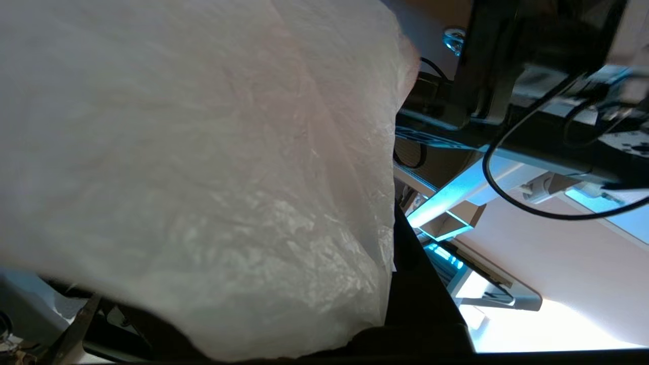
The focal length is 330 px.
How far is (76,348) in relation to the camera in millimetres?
336

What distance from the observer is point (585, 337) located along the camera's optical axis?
63.61 inches

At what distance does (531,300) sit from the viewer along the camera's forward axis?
179.2cm

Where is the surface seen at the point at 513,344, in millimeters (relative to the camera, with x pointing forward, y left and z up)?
(1980, -1154, -951)

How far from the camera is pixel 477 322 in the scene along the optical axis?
2.315m

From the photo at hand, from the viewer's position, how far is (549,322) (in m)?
1.747

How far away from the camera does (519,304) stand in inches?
73.02

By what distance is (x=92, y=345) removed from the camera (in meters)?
0.342

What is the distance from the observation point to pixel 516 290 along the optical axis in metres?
1.832

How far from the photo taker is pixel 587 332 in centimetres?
161.0
